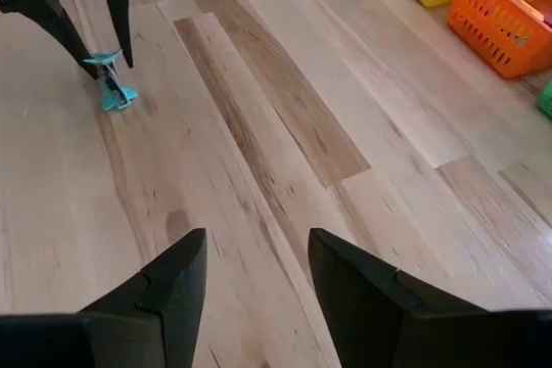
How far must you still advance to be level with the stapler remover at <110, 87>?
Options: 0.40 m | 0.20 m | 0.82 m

0.20 m

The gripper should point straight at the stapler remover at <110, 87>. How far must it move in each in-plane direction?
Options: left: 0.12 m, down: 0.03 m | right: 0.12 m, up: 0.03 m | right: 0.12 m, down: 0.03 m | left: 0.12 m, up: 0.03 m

left: 0.12 m, up: 0.03 m

